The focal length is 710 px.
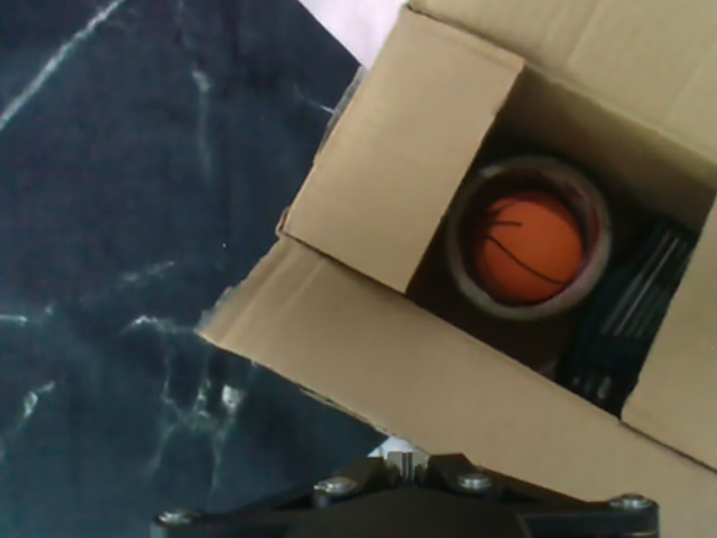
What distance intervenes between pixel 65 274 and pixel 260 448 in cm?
15.5

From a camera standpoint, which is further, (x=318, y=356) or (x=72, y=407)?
(x=72, y=407)

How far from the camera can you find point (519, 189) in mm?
367

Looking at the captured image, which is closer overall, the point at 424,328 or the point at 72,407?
the point at 424,328

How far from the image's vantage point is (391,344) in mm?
276

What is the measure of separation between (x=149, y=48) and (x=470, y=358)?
29.4 centimetres

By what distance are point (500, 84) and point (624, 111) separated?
51 millimetres

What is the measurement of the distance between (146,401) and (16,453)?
0.266 feet

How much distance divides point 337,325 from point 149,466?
0.211 m

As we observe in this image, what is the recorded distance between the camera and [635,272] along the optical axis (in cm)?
36.8

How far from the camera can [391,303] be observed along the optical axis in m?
0.279

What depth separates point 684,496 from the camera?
266 mm

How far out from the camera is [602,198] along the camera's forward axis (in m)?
0.355

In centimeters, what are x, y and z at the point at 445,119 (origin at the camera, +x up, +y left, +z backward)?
(5.9, -3.4, -28.0)

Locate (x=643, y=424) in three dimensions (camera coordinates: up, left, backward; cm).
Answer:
(-6.0, -11.0, -26.9)

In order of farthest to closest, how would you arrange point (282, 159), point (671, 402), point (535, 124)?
point (282, 159) → point (535, 124) → point (671, 402)

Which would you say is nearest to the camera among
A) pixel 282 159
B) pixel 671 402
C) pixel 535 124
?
pixel 671 402

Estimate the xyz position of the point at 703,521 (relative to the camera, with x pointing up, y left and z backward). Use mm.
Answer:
(-96, -131, -263)

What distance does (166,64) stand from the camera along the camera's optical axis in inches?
17.53

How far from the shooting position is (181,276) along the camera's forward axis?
1.428ft

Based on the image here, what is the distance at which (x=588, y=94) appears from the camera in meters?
0.280

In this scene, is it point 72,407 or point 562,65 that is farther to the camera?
point 72,407

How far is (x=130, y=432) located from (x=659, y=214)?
0.322 meters
